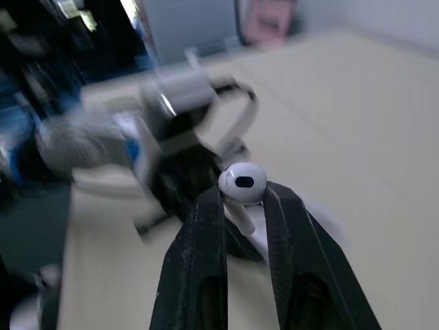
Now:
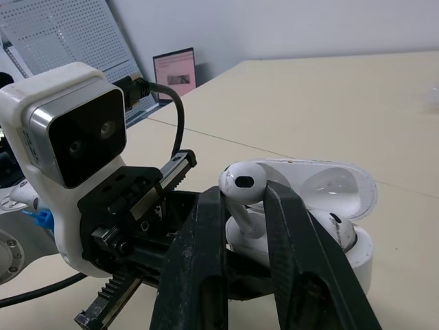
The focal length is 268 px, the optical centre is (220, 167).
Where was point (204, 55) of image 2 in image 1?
[303, 6]
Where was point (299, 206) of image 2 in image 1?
on the gripper
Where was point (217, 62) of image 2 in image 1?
[314, 18]
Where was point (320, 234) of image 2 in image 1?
on the gripper
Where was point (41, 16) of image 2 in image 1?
out of view
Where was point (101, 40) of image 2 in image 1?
out of view
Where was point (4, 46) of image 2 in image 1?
out of view
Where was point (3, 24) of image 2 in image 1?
out of view
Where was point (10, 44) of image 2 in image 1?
out of view
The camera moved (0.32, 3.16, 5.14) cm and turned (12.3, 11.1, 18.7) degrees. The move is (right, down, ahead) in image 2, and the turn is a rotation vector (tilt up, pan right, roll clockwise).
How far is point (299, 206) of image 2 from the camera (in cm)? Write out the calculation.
Same point in image 1: it moves with the camera, so can't triangulate
Estimated depth ≈ 7.7 cm
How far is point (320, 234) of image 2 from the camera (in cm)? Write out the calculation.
Same point in image 1: it moves with the camera, so can't triangulate
Estimated depth ≈ 6.8 cm
